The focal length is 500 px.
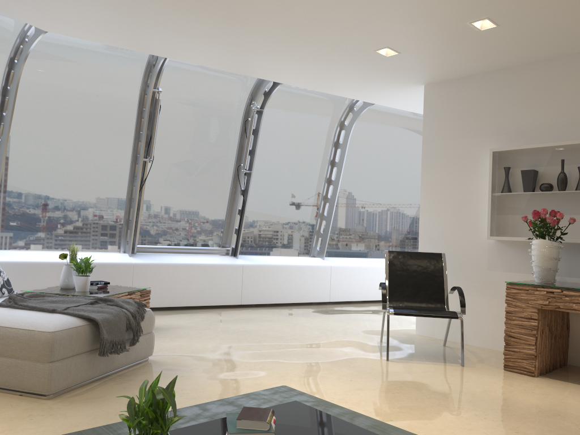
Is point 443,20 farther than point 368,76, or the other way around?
point 368,76

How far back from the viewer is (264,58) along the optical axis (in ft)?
17.2

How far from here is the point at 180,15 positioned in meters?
4.29

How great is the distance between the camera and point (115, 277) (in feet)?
20.7

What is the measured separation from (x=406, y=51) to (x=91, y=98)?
3.78 m

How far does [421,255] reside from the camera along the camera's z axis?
17.3 ft

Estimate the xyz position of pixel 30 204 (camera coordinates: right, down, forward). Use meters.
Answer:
(-3.18, -0.16, 6.16)

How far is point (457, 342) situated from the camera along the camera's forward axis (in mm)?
5404

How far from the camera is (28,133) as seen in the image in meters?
5.93

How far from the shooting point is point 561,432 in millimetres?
2889

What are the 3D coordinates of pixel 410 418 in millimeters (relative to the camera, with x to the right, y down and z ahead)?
(725, 1203, 3010)

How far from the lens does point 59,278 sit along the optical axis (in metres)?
5.98

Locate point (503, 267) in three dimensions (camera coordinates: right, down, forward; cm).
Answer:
(216, 51, 510)

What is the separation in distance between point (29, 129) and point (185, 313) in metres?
2.92

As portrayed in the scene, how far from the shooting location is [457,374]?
407 cm

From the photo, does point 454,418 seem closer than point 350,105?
Yes

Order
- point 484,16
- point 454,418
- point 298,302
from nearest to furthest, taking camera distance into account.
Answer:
point 454,418
point 484,16
point 298,302

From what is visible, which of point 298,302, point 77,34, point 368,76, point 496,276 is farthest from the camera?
point 298,302

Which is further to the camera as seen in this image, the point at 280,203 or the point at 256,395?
the point at 280,203

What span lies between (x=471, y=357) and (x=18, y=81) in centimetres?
551

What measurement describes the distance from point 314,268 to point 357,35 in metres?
4.07

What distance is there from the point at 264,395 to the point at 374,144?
5849mm

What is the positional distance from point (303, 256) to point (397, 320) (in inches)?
85.0
